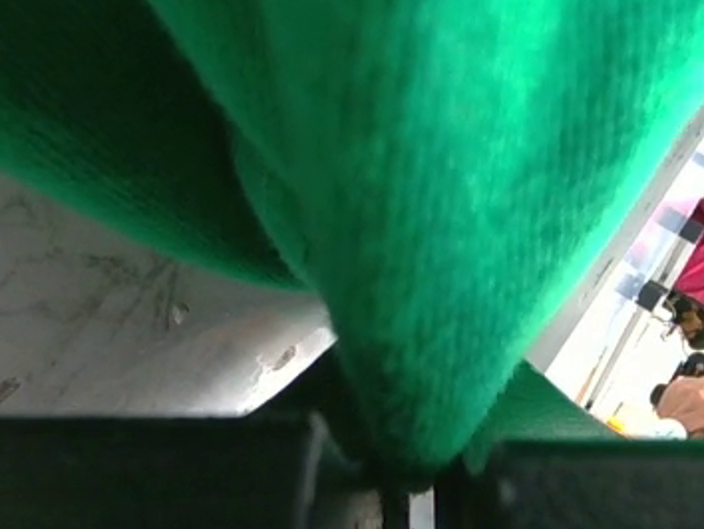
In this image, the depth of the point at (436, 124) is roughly 2.2 in.
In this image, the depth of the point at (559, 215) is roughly 2.7 in.
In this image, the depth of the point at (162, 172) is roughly 2.8 in.
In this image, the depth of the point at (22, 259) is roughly 2.9 in.
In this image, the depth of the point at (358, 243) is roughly 2.4 in.
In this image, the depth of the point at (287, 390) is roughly 3.6 in.
